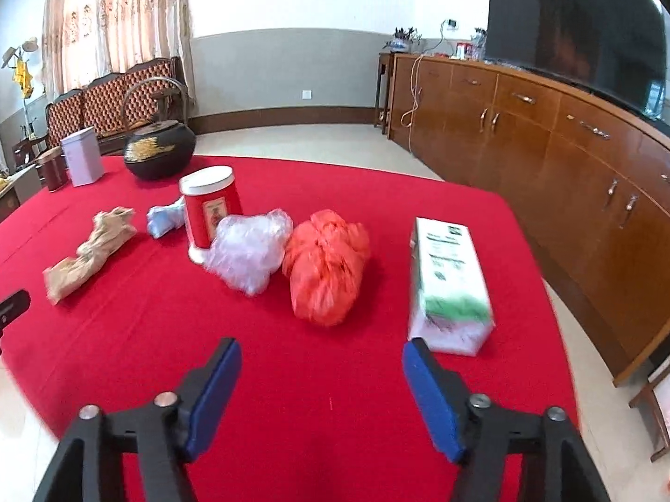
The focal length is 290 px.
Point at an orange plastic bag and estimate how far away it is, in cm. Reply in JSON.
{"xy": [325, 267], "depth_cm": 20.6}
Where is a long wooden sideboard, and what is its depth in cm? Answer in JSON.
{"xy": [552, 141], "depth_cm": 74.3}
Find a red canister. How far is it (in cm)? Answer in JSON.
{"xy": [211, 211], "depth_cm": 24.3}
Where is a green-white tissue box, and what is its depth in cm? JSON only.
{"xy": [449, 281], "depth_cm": 19.7}
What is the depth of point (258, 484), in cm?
12.4
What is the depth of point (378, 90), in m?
2.246
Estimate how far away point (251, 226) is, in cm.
21.0
